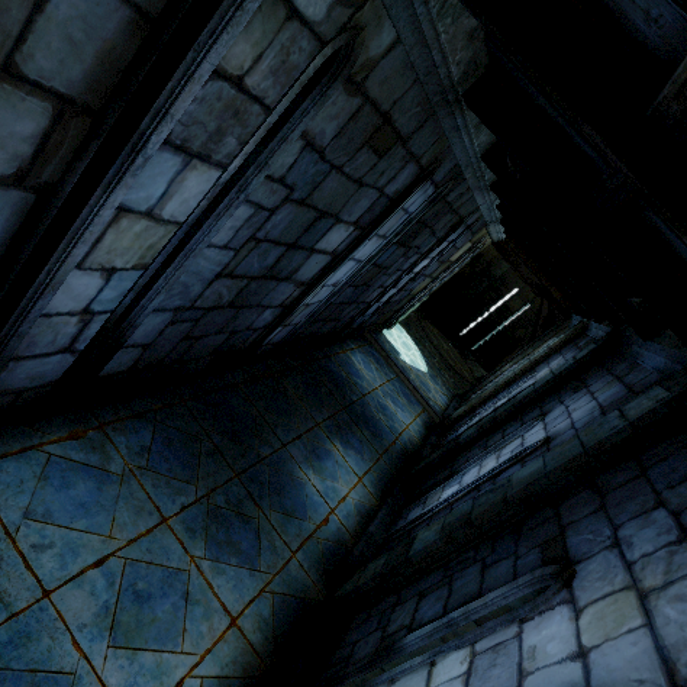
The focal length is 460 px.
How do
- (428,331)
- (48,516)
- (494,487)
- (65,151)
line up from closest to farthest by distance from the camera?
1. (65,151)
2. (48,516)
3. (494,487)
4. (428,331)

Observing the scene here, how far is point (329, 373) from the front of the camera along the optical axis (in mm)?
8782

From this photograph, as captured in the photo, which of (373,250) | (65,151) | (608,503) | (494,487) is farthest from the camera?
(373,250)

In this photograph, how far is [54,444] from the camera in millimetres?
3726

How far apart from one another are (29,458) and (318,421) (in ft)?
14.0

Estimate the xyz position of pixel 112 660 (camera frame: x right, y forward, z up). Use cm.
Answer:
(-157, 299, -214)

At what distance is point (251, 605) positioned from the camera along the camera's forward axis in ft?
13.4

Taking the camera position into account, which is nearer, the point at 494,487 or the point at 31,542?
the point at 31,542

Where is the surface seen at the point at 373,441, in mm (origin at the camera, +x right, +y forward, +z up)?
(520, 8225, -1764)

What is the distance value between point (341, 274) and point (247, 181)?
3326mm

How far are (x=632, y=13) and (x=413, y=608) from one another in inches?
151

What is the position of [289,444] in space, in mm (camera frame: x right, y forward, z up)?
(-747, 6224, -1380)

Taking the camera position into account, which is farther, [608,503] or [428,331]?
[428,331]

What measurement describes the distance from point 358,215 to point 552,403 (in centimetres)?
373

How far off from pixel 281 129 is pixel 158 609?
11.8 feet

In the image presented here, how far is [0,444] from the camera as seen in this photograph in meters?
3.41

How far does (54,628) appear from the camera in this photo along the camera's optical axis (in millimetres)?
2870

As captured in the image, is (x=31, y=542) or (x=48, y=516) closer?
(x=31, y=542)

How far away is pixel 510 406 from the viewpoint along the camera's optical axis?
7342 mm

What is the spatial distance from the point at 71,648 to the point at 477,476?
4.48 metres

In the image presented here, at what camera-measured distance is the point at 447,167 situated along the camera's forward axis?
227 inches

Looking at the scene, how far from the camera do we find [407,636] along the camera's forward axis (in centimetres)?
319

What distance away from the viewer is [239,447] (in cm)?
543
